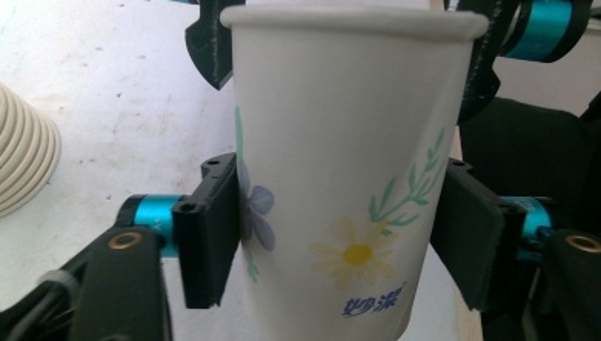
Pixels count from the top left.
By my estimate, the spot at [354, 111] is 59mm from the camera.
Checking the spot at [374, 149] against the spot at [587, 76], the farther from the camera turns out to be the spot at [587, 76].
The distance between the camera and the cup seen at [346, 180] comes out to 64mm.
